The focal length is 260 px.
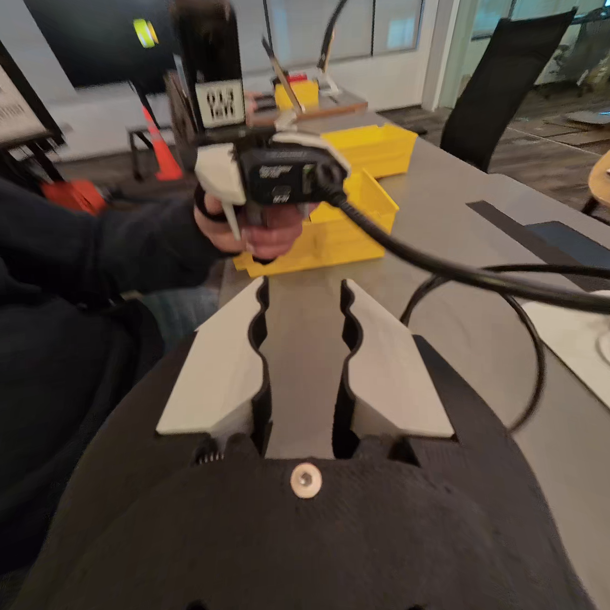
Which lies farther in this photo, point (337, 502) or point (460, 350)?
point (460, 350)

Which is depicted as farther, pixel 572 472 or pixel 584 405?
pixel 584 405

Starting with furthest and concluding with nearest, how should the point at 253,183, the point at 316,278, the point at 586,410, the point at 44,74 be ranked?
the point at 44,74
the point at 316,278
the point at 586,410
the point at 253,183

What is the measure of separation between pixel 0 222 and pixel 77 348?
0.163m

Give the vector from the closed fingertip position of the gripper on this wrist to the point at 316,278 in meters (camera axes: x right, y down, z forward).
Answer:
(0.021, -0.035, 0.329)

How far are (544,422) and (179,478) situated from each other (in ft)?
1.204

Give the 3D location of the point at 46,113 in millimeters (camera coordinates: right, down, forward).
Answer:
(-559, -415, 554)

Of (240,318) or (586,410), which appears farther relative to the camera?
(586,410)

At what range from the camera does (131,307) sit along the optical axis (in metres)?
0.438

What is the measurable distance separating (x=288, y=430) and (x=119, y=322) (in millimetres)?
315

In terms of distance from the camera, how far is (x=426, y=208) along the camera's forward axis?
625 millimetres

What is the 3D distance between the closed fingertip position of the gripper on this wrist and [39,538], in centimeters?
32.8

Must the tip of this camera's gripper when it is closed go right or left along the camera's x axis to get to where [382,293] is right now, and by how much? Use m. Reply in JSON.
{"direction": "right", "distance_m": 0.130}

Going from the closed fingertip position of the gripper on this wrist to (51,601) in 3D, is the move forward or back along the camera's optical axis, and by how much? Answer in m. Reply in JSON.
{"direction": "back", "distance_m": 0.114}

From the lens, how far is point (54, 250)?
0.328 m

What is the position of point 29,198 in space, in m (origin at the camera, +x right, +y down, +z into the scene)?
(-0.340, -0.132, 0.316)

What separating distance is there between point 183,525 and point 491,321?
0.436 meters

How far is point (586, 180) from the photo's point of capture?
6.714 ft

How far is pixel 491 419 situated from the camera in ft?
0.215

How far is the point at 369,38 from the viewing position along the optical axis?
383.6 cm

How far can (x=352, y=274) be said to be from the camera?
0.477 metres

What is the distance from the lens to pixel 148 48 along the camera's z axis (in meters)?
2.631

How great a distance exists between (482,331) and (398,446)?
372mm

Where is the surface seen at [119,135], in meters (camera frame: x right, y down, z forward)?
(-2.817, -2.571, 3.882)

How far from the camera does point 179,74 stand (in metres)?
1.775

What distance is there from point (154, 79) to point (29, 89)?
324.1cm

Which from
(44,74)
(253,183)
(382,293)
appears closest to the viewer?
(253,183)
